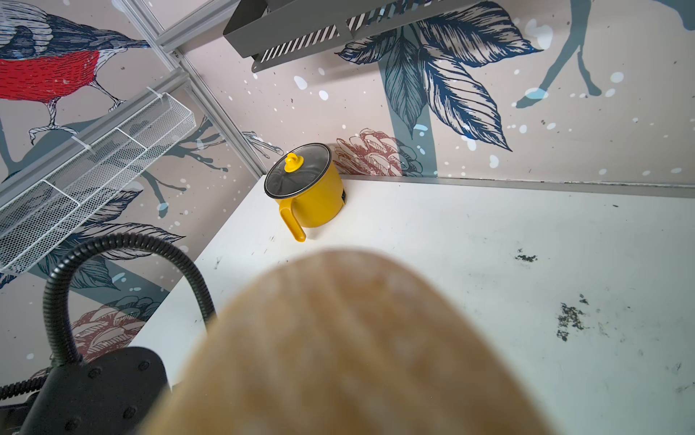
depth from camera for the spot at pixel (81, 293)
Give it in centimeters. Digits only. 57.9
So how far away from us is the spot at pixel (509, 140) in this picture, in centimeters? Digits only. 45.5
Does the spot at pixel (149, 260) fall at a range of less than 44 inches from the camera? Yes
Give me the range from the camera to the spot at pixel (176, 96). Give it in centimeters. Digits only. 67.3
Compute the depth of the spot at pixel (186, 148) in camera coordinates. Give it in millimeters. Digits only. 724
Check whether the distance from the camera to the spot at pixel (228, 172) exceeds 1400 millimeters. No
